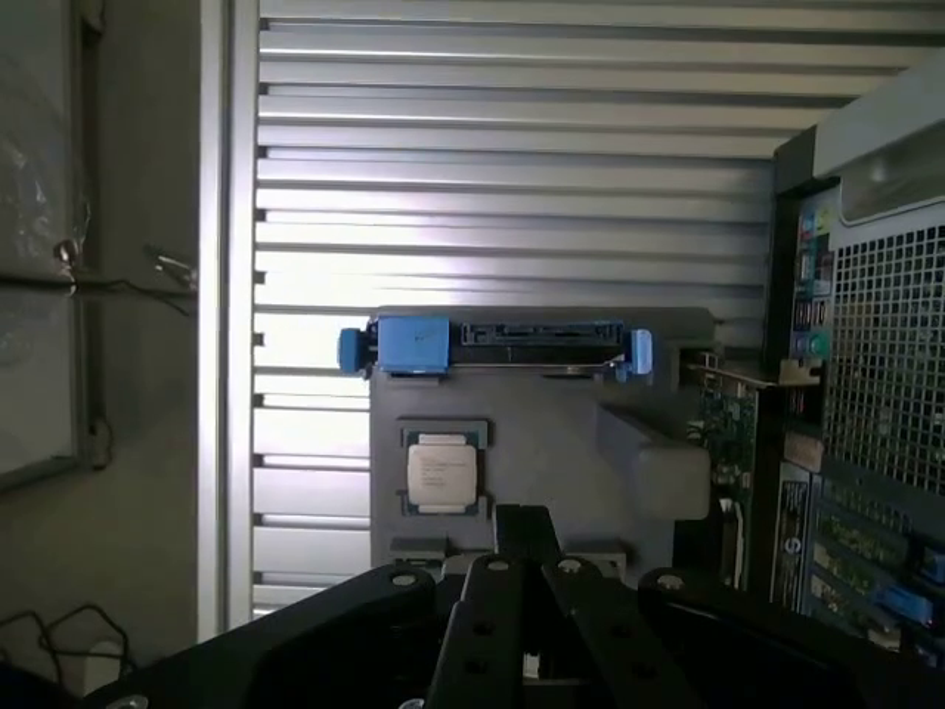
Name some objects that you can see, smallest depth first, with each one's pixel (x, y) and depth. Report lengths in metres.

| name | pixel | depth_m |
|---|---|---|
| green circuit board | [725, 424] | 0.314 |
| black cable | [126, 660] | 1.251 |

